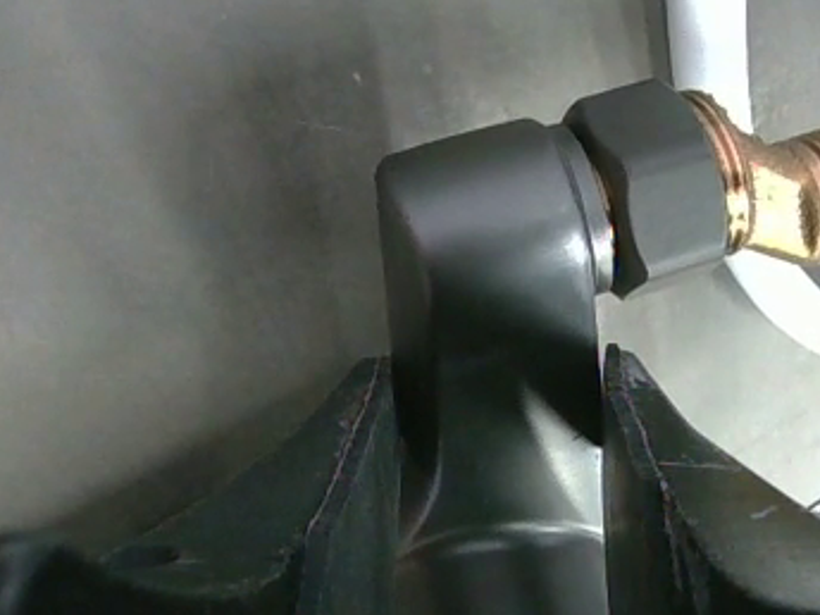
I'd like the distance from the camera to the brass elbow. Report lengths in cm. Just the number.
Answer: 13.6
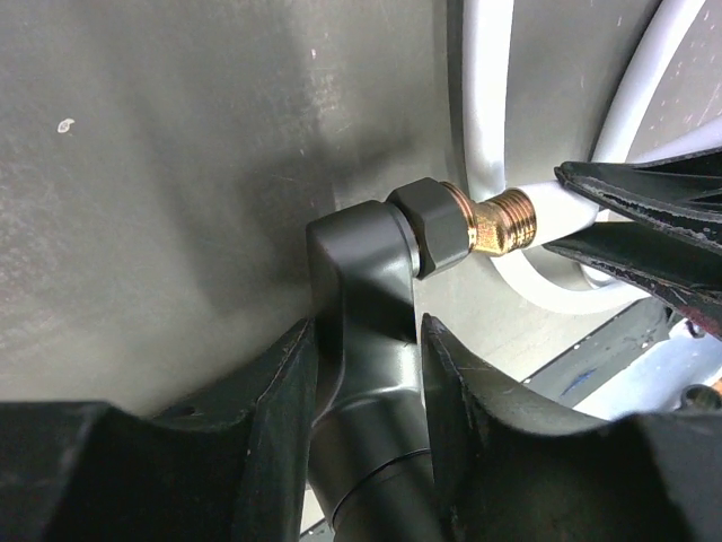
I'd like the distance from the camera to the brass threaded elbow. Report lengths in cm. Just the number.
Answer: 14.3
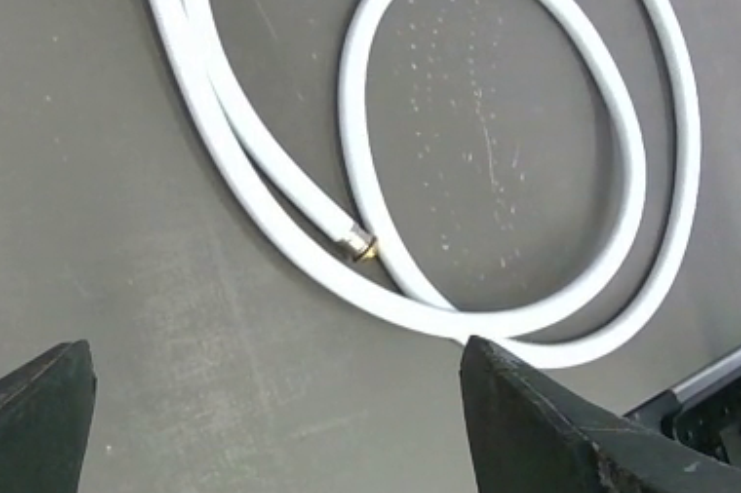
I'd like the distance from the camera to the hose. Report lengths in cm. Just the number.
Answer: 36.8
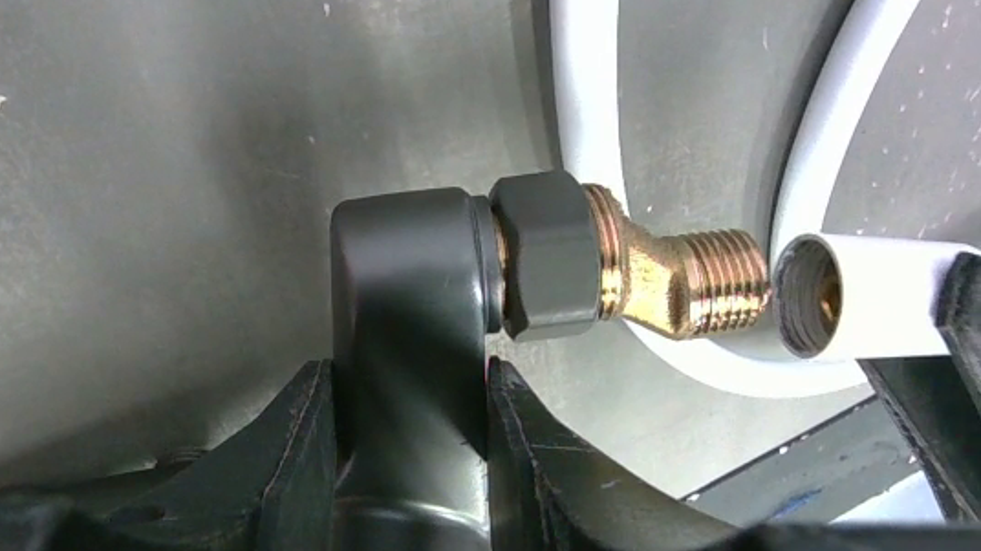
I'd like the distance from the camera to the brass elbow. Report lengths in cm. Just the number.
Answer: 12.6
